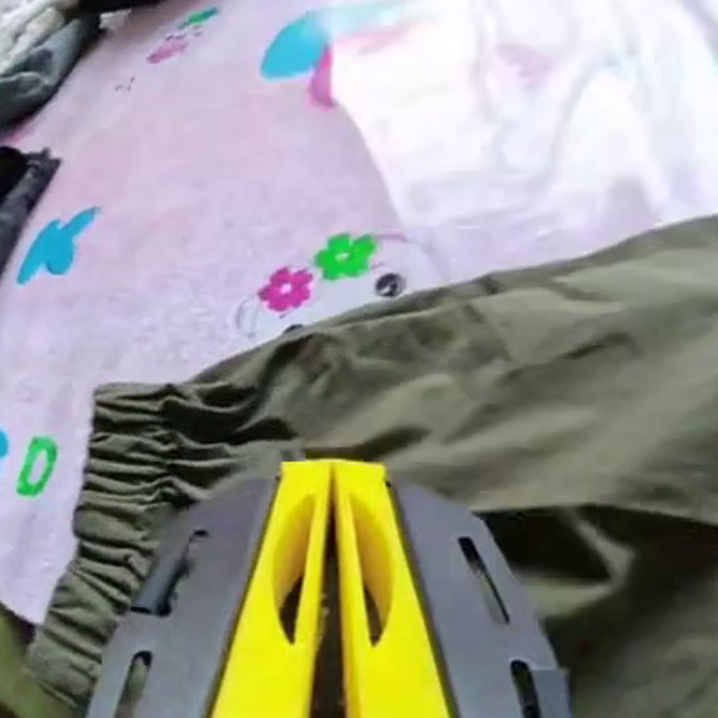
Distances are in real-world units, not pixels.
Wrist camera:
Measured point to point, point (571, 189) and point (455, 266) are 0.091 meters apart.
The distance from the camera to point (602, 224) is 0.279 meters.
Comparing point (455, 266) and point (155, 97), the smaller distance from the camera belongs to point (455, 266).
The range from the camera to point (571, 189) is 0.298 meters.
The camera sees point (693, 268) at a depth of 0.236 meters.
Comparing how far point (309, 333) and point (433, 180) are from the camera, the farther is point (433, 180).
